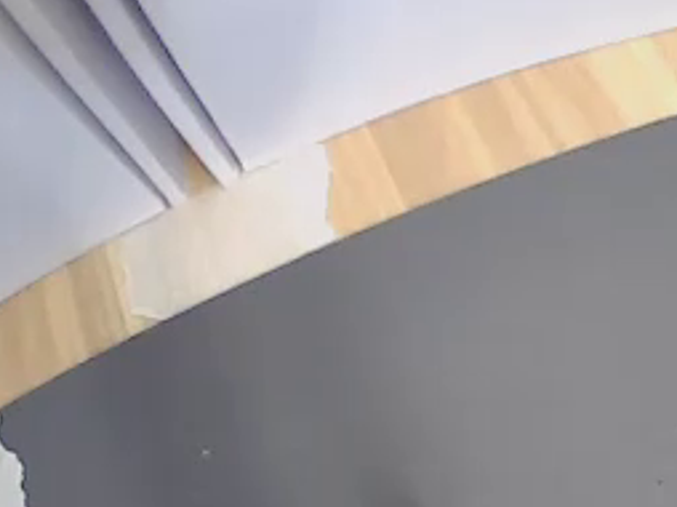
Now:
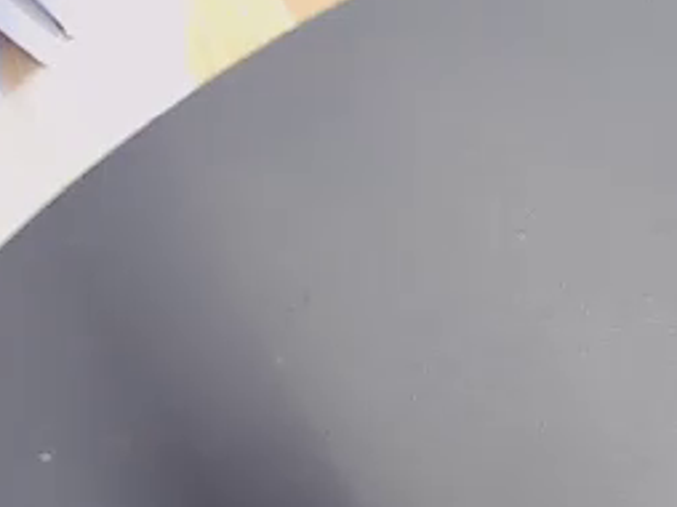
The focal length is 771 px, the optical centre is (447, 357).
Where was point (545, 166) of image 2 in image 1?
[542, 329]
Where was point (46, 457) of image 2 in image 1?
[205, 454]
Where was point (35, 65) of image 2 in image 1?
[216, 185]
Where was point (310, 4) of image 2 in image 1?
[415, 195]
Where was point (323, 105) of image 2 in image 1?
[418, 270]
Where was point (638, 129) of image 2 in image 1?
[602, 311]
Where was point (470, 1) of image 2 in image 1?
[515, 212]
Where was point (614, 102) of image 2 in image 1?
[590, 292]
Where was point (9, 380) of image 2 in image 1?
[182, 400]
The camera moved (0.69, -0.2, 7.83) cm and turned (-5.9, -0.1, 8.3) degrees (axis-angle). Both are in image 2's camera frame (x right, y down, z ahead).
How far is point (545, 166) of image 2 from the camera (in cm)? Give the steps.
In image 1: (542, 329)
Lens distortion: too large to triangulate
Estimated depth ≈ 10.4 cm
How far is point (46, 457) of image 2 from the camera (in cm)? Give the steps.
In image 1: (205, 454)
Lens distortion: too large to triangulate
Estimated depth ≈ 10.2 cm
